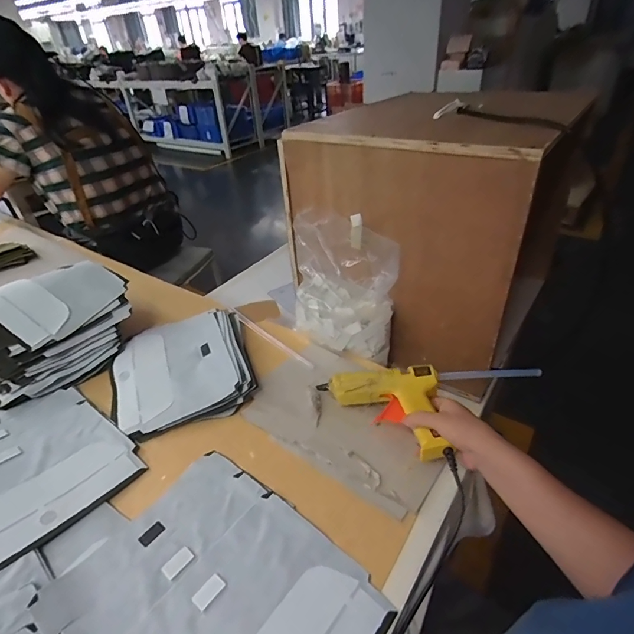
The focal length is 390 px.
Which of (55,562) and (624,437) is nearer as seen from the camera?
(55,562)

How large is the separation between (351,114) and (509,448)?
0.610m

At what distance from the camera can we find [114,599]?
0.420 metres

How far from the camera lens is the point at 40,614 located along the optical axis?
0.399 m

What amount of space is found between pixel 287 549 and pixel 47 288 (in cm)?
59.6

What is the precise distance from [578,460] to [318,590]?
769mm

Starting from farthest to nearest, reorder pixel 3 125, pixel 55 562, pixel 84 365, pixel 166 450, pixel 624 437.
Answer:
pixel 3 125 → pixel 624 437 → pixel 84 365 → pixel 166 450 → pixel 55 562

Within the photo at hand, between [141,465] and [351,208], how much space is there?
1.640 feet

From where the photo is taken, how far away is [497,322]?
62.0 cm

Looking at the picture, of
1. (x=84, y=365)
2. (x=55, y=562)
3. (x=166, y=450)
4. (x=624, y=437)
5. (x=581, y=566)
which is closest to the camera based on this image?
(x=581, y=566)

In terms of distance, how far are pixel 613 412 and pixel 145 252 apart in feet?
4.453

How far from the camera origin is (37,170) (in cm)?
116.0

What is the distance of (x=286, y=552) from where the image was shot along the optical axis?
1.484 feet

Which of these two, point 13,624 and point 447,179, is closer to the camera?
point 13,624

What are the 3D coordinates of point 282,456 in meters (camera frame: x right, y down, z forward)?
(-0.048, 0.194, 0.551)

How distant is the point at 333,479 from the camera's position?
0.509 m

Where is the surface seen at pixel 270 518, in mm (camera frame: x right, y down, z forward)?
(-58, 249, 487)

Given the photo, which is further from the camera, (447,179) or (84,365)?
(84,365)

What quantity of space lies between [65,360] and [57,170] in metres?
0.756

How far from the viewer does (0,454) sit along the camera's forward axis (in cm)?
55.8

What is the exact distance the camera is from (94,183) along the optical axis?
118.6 cm

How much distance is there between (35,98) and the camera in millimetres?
1111

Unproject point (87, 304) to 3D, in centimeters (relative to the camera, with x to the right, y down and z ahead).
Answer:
(-41.2, -2.2, 70.9)
